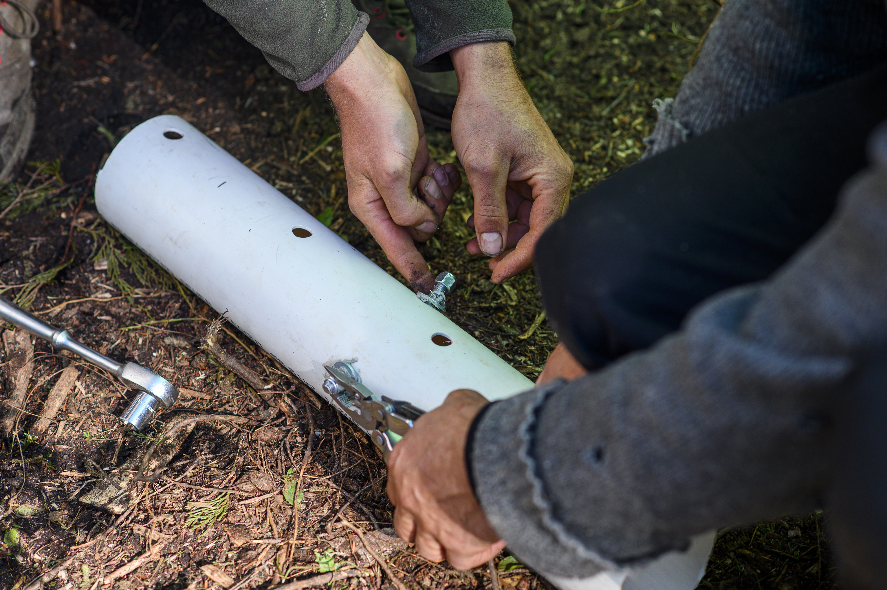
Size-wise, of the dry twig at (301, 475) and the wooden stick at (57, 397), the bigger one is the dry twig.
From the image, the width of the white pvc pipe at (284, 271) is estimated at 100 millimetres.
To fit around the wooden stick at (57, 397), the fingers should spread 13 millimetres.
